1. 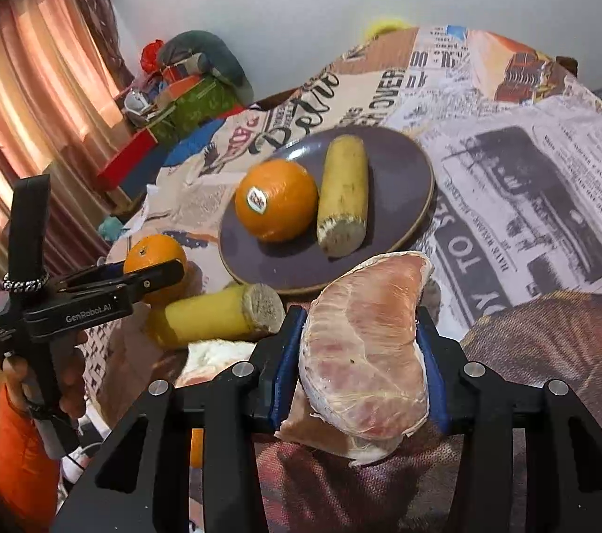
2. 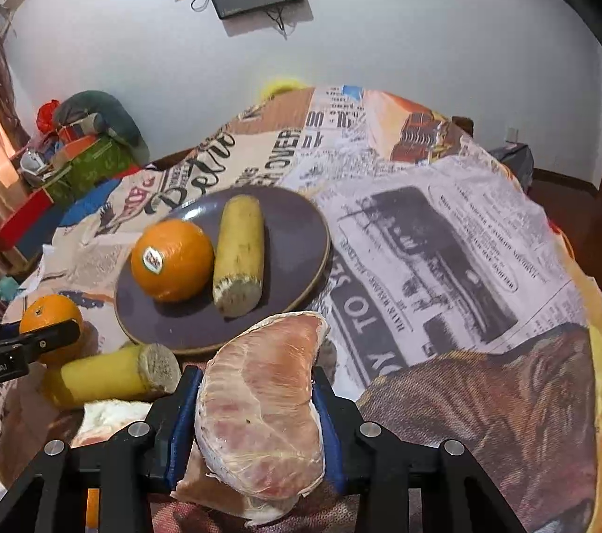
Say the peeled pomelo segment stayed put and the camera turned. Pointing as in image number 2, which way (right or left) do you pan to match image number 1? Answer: Left.
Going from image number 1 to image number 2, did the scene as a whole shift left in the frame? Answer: Yes.
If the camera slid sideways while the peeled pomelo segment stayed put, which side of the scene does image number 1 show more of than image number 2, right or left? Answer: Left.
